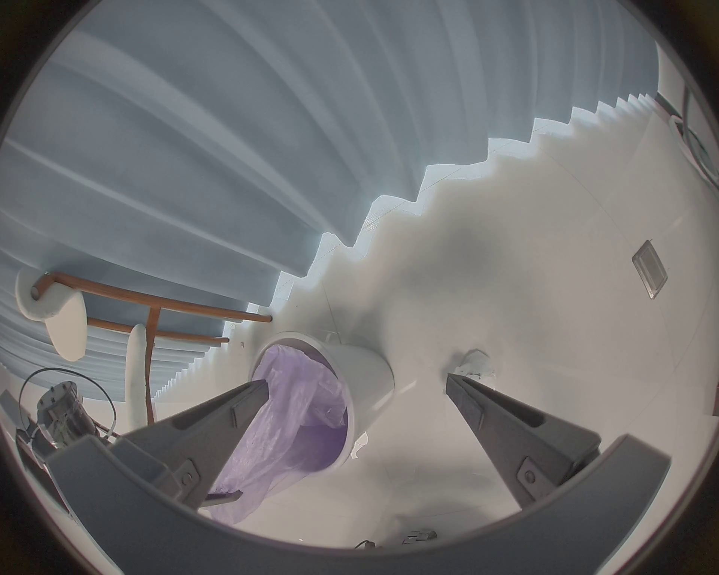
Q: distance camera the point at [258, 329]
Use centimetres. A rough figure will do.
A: Approximately 71 cm.
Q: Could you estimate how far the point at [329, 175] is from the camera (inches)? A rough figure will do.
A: 16 in or so.
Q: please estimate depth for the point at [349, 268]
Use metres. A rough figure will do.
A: Somewhere near 0.58 m.
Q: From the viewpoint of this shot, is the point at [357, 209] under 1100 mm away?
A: Yes
